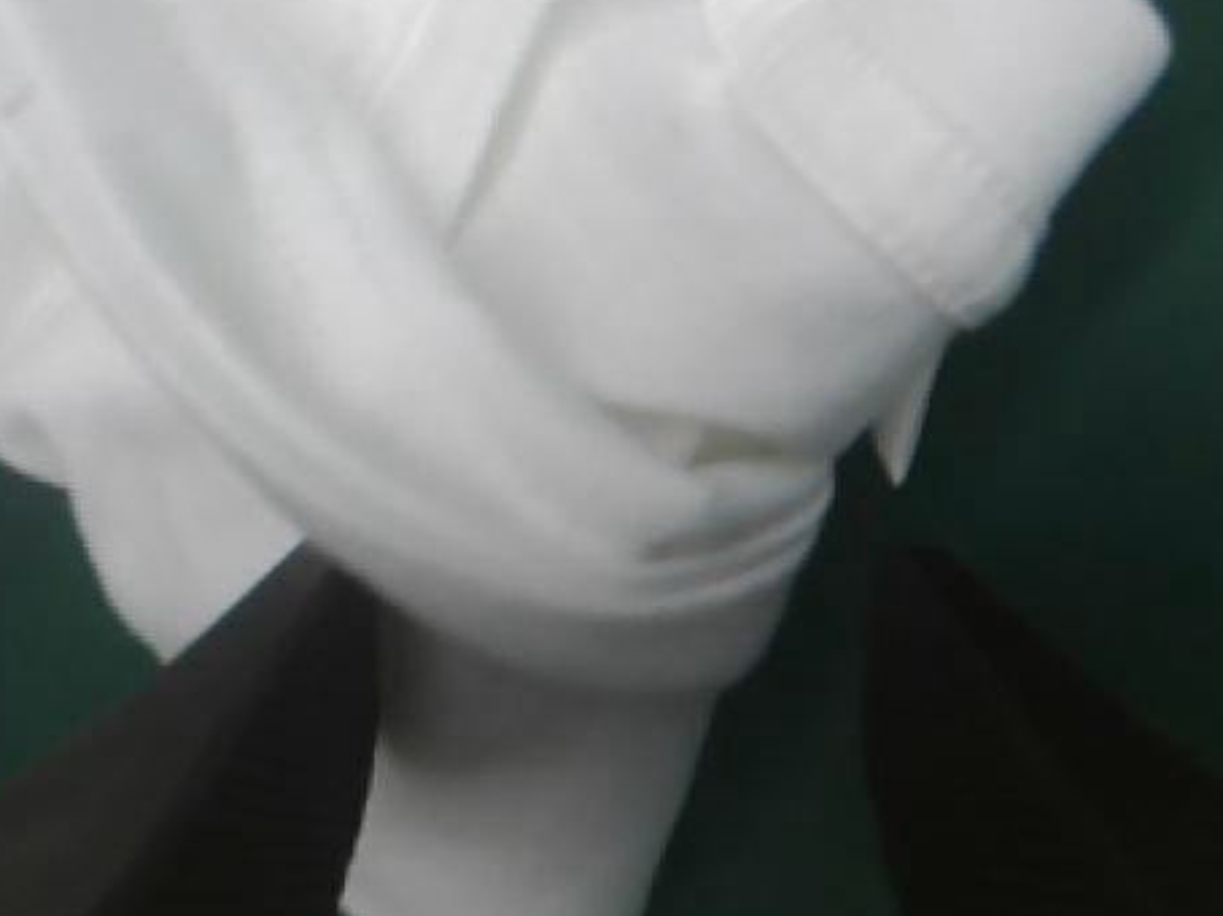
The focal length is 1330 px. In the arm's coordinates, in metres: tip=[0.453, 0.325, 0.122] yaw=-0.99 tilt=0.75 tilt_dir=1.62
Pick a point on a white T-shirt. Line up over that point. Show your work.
White T-shirt: pixel (558, 187)
Going straight down, the gripper lands at: (620, 635)
Gap right in the picture ≈ -0.001 m
Gap up in the picture ≈ 0.041 m
Picture right, in the arm's axes = (cos(yaw), sin(yaw)) = (cos(-0.99), sin(-0.99)) = (0.549, -0.836)
Picture up, in the arm's axes = (-sin(yaw), cos(yaw)) = (0.836, 0.549)
Move = gap right × picture right + gap up × picture up = -0.001 × (0.549, -0.836) + 0.041 × (0.836, 0.549) = (0.034, 0.023) m
Target = tip + move = (0.453, 0.325) + (0.034, 0.023) = (0.487, 0.348) m
Length of the move = √(0.034² + 0.023²) = 0.041 m
Already lined up (within 0.02 m)? 0.041 ≥ 0.02, so no
